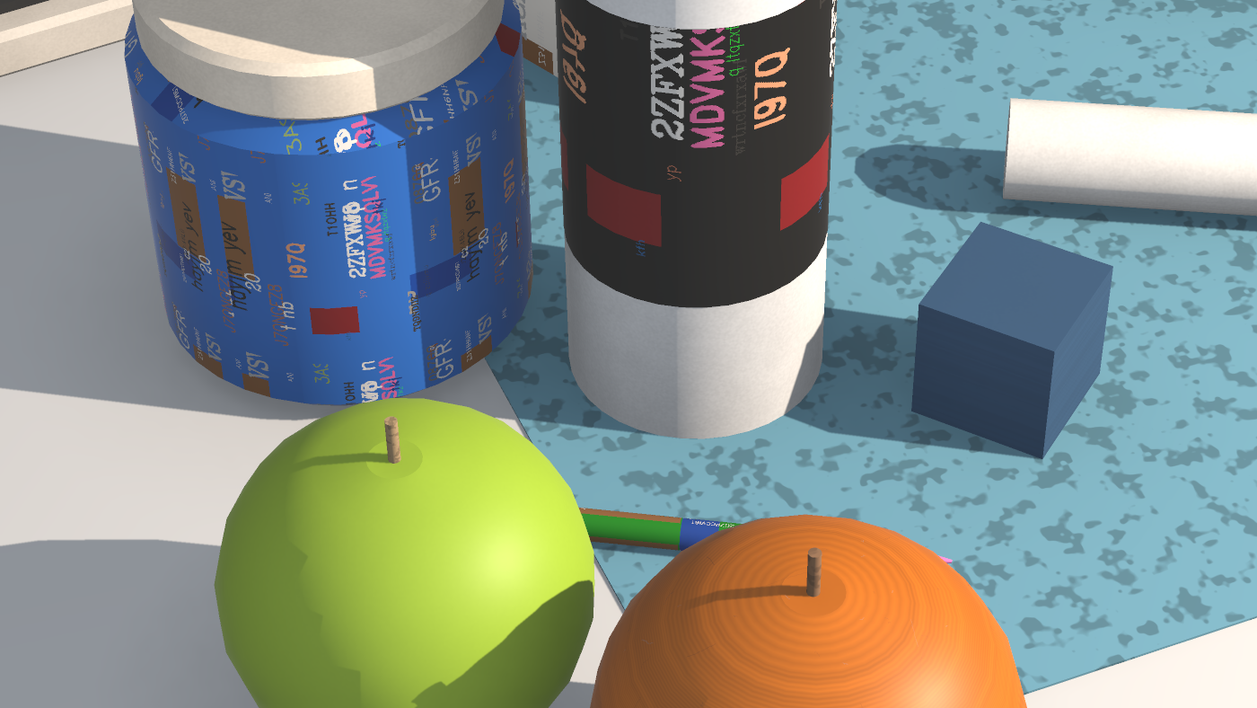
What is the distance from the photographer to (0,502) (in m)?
0.661

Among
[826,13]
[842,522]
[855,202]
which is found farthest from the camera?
[855,202]

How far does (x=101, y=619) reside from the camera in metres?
0.634

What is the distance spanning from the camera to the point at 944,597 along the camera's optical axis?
53.9 centimetres

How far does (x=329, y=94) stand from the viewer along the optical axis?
2.032ft

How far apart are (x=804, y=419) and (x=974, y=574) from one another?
6.1 centimetres

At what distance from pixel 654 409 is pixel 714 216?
5.9cm

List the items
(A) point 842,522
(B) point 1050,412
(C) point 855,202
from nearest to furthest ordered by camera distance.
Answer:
(A) point 842,522, (B) point 1050,412, (C) point 855,202

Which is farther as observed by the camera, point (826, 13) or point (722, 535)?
point (826, 13)

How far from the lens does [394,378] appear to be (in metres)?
0.672

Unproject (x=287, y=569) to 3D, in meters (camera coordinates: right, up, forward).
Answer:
(-0.065, -0.041, 0.561)

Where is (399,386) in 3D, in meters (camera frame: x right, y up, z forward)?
(-0.052, -0.008, 0.674)

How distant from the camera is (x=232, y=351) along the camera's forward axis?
0.672 meters

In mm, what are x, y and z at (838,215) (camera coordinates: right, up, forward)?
(52, 35, 731)

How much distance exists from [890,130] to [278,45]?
19.6 cm

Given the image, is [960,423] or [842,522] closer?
[842,522]

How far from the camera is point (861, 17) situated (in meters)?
0.794

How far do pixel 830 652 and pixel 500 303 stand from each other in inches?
7.22

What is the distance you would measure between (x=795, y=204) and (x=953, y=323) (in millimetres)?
48

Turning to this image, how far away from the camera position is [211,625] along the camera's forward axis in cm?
63.3

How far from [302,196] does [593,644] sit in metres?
0.115

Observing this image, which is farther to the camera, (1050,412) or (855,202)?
(855,202)

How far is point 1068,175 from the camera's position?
717 millimetres
